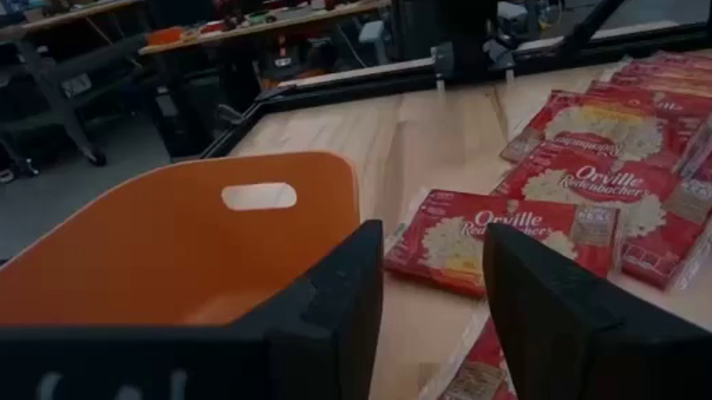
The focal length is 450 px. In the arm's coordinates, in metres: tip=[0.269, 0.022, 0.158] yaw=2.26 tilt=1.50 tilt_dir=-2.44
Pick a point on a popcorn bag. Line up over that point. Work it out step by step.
Popcorn bag: at (678, 209)
Going straight down, the gripper lands: below the picture
Gap right in the picture ≈ 0.177 m
Gap up in the picture ≈ 0.200 m
Picture right, in the arm's axes = (cos(yaw), sin(yaw)) = (cos(2.26), sin(2.26)) = (-0.636, 0.772)
Picture up, in the arm's axes = (-sin(yaw), cos(yaw)) = (-0.772, -0.636)
Move = gap right · picture right + gap up · picture up = 0.177 · (-0.636, 0.772) + 0.200 · (-0.772, -0.636) = (-0.267, 0.009) m
Target = tip + move = (0.269, 0.022) + (-0.267, 0.009) = (0.002, 0.031) m
Distance to move = √((-0.267)² + 0.009²) = 0.267 m
Lined up to begin with (within 0.02 m)? 0.267 ≥ 0.02, so no
